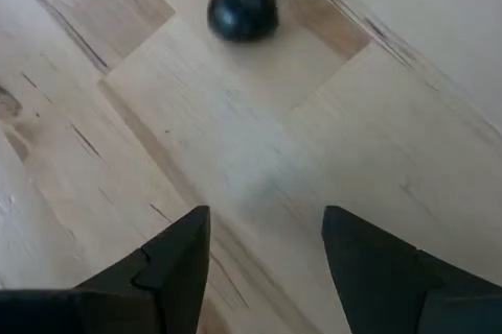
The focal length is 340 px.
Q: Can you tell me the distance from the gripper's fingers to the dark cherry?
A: ~7.7 centimetres
